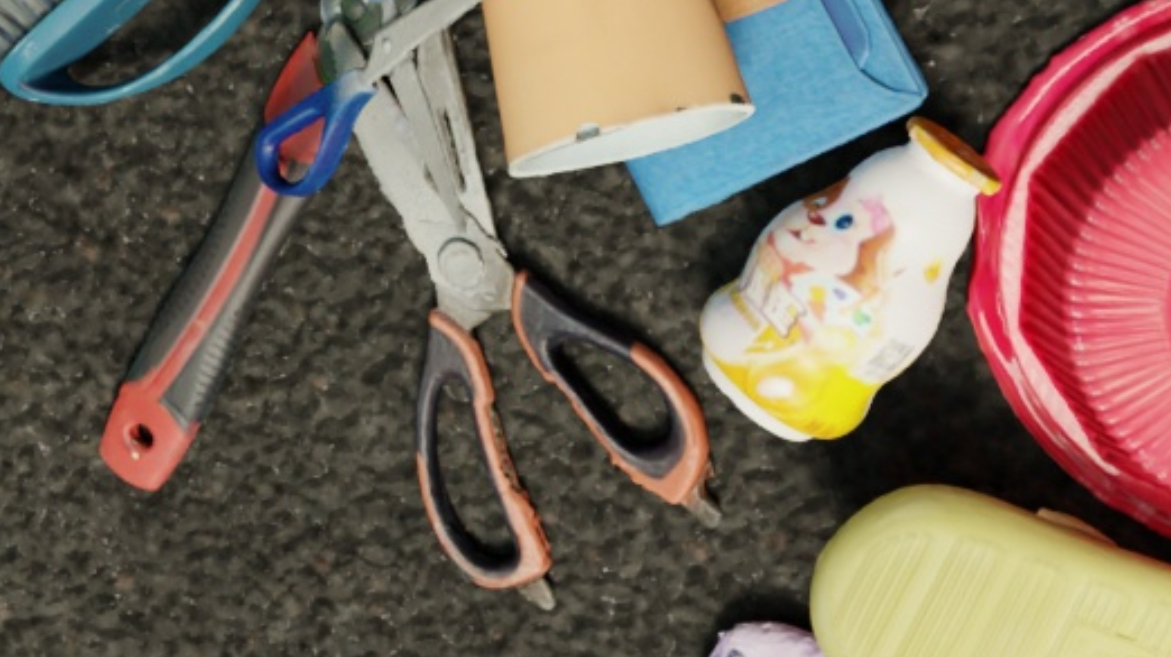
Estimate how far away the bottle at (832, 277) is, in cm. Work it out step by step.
Endpoints: (969, 146), (738, 410)
Physical size ~ 11.4 cm
Size in pixels = sqrt((969 - 738)**2 + (410 - 146)**2) = 351 px
Focal length ~ 2060 px
Distance from the camera = focal length * physical size / size in pixels = 2060 * 11.4 / 351 = 66.9 cm
